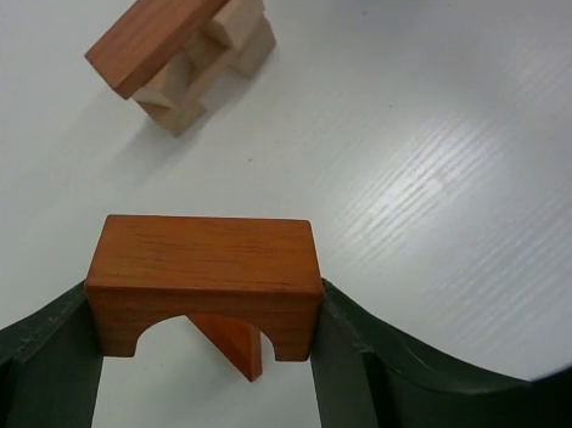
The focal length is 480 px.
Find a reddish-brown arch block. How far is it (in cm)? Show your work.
Position in the image: (160, 269)
Edges: (85, 284), (321, 291)
Span in the image = √((321 − 85)² + (291 − 284)²) = 236 px
Physical span ≈ 5.9 cm
Depth = focal length × physical span ÷ span in the image = 480 × 5.9 ÷ 236 = 12.0 cm
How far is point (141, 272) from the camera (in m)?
0.12
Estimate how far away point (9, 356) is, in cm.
8.5
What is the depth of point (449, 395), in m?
0.05
